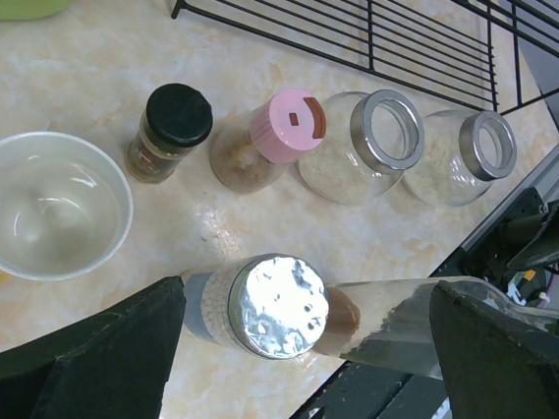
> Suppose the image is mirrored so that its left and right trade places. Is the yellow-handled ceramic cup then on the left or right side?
right
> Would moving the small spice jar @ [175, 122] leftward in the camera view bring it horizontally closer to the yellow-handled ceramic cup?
yes
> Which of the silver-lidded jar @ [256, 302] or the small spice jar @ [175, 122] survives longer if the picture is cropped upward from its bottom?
the small spice jar
